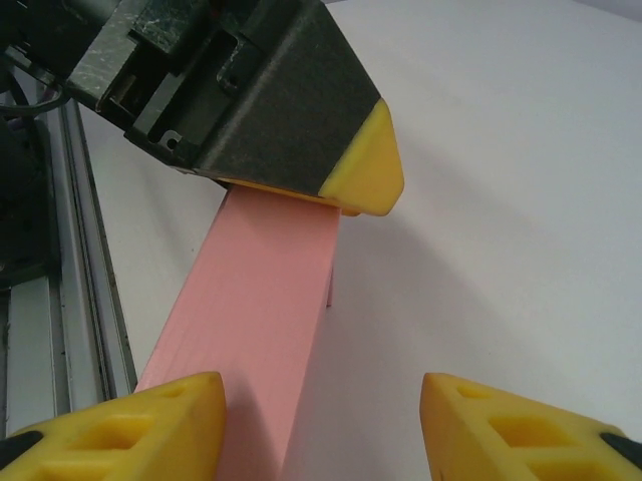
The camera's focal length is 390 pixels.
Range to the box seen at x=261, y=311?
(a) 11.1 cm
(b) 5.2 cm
(a)
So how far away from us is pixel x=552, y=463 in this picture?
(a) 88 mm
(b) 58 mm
(b)
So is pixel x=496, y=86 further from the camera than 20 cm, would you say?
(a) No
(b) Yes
(b)
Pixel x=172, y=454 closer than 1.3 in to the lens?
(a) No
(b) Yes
(a)
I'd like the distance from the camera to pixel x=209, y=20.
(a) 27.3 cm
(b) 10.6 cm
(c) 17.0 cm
(b)
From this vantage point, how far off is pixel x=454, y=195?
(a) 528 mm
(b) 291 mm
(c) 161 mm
(b)
